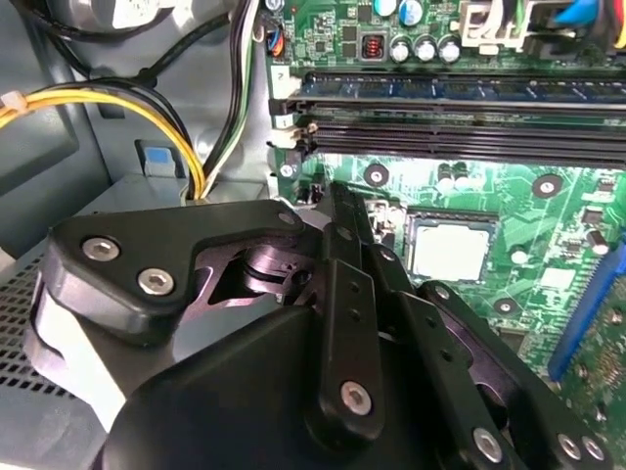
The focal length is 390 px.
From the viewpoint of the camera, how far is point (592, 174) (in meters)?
0.16

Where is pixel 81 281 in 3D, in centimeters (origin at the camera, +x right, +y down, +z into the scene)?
(-3.9, 0.8, 6.5)

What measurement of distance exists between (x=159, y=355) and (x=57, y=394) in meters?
0.07

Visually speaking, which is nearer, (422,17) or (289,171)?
(422,17)

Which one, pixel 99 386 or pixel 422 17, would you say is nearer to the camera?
pixel 99 386

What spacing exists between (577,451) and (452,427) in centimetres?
3.3

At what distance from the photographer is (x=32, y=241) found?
188 millimetres

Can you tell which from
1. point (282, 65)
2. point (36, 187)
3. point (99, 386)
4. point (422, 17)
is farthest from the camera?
point (36, 187)

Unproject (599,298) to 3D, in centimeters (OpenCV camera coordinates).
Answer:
(13.8, 3.1, 18.4)

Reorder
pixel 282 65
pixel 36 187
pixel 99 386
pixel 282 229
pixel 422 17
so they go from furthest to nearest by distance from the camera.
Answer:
1. pixel 36 187
2. pixel 282 65
3. pixel 422 17
4. pixel 282 229
5. pixel 99 386

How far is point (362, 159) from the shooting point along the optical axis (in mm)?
182

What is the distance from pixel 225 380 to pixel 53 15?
0.20 meters

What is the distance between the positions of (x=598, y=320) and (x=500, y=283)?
0.05 meters

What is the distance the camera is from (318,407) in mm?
60

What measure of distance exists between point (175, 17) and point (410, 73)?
0.350 ft

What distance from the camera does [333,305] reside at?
0.08m

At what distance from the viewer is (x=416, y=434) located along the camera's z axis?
70 mm

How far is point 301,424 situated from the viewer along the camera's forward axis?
62 mm

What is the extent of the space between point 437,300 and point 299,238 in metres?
0.04

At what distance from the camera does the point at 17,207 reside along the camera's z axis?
176mm

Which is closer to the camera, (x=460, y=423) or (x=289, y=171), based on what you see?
(x=460, y=423)

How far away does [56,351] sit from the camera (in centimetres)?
7.5

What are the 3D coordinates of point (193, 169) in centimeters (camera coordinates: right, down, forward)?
(-5.2, -2.8, 16.9)
